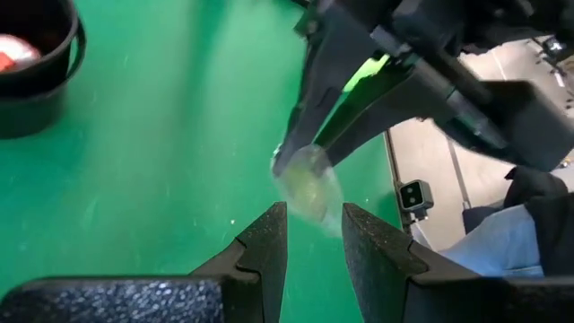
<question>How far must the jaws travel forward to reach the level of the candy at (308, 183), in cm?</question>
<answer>2.0cm.</answer>
